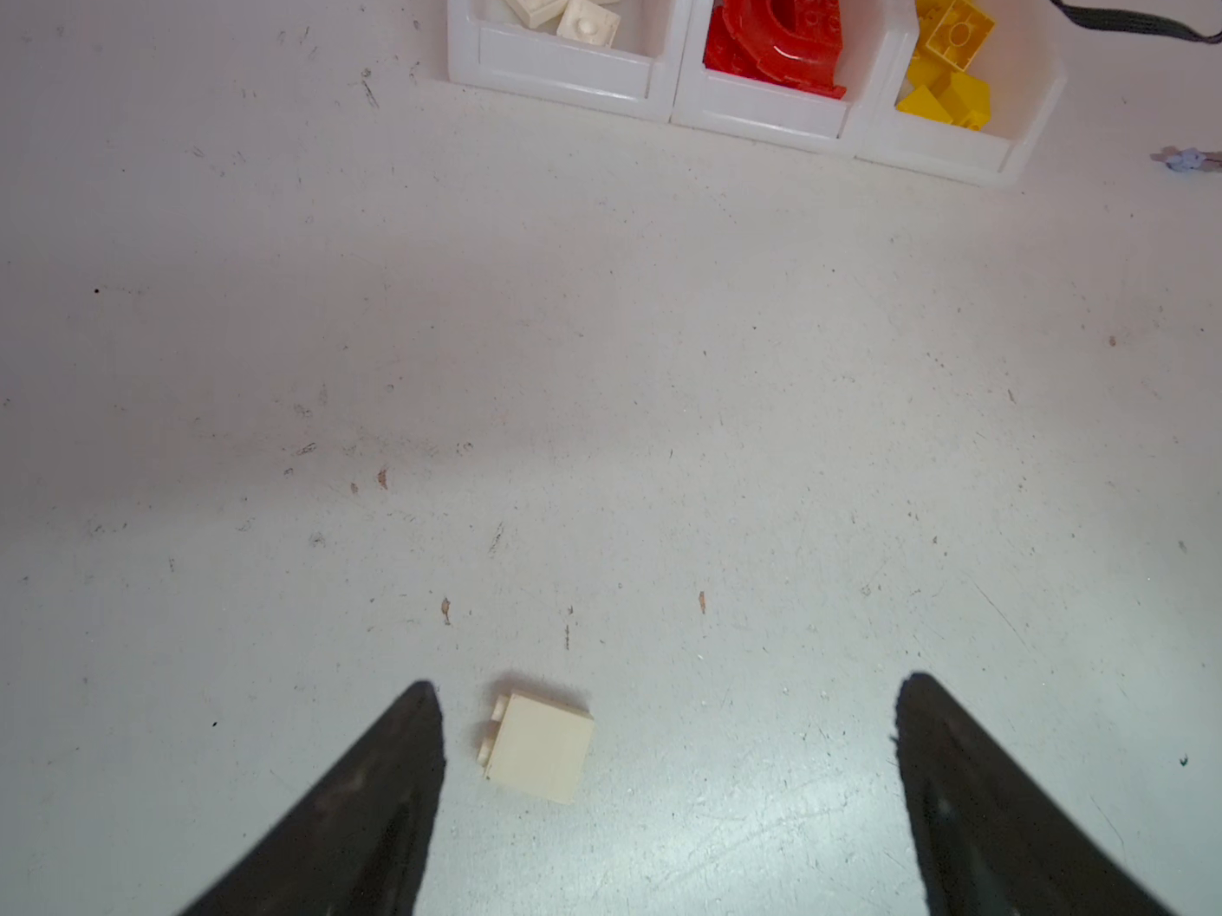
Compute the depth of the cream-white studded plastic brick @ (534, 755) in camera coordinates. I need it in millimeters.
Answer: Roughly 244 mm from the viewpoint.
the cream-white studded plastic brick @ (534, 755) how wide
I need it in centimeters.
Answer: roughly 4 cm
